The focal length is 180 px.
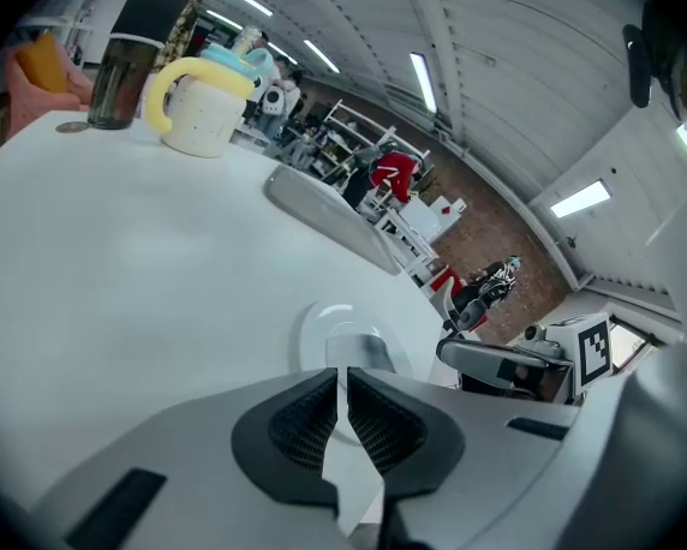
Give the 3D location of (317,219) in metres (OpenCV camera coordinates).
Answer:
(-0.049, -0.106, 0.335)

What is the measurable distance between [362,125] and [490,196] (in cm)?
351.2

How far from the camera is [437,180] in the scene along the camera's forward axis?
132.35 inches

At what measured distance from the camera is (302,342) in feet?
0.486

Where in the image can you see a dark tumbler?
(132, 53)

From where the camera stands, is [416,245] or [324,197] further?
[416,245]

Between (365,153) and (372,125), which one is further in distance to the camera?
(372,125)

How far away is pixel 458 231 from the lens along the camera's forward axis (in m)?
3.308

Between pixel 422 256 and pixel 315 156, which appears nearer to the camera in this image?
pixel 422 256

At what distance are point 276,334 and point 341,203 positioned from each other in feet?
1.635

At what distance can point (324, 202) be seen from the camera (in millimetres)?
444

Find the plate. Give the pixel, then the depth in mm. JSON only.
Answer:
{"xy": [324, 324], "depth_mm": 179}

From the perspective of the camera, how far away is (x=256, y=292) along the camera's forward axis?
0.155 meters

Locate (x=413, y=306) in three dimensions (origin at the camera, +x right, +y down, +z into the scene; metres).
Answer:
(0.161, 0.073, 0.397)

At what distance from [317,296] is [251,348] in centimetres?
10.0

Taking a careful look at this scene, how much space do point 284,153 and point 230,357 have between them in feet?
13.755

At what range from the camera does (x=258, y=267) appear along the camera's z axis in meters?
0.175

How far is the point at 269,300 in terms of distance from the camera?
0.521 feet

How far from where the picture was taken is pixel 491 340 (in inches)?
117.59
